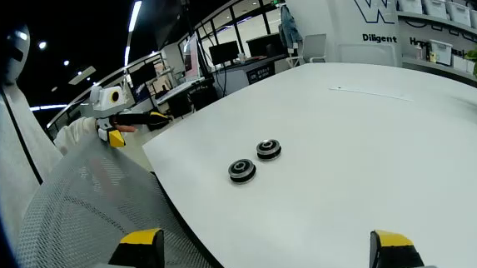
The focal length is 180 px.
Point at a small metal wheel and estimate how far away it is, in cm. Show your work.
Pixel: (241, 171)
Edges: (230, 177), (254, 165)
Size in pixels = sqrt((254 - 230)**2 + (177 - 165)**2) = 27 px
Real size ~ 4.2 cm
Distance from the camera = focal length * real size / size in pixels = 180 * 4.2 / 27 = 28.0 cm
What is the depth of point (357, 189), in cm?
20.3
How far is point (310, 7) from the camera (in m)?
1.844
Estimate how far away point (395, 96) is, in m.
0.404
